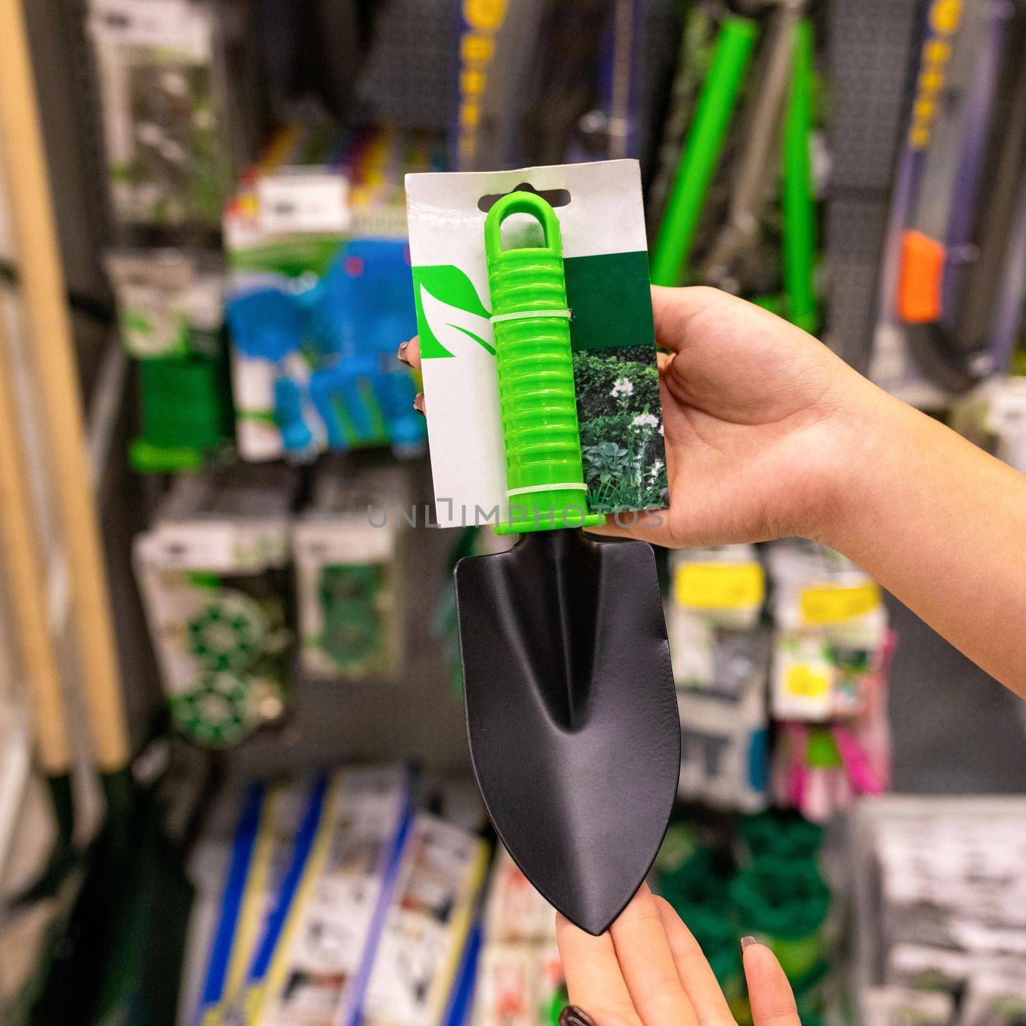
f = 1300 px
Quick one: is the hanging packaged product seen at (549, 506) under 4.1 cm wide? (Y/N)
N
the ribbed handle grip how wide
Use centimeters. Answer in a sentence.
The real-world width of the ribbed handle grip is close to 2.8 cm.
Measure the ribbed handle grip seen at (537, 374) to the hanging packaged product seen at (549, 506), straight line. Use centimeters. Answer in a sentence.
Measured in 3D, the distance from the ribbed handle grip seen at (537, 374) to the hanging packaged product seen at (549, 506) is 5.3 cm.
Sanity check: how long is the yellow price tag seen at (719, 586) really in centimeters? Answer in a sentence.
End to end, the yellow price tag seen at (719, 586) spans about 5.7 cm.
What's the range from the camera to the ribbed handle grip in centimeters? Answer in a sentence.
As far as I can tell, the ribbed handle grip is 50.5 cm from the camera.
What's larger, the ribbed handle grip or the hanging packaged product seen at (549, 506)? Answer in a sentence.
For the ribbed handle grip versus the hanging packaged product seen at (549, 506), the larger object is the hanging packaged product.
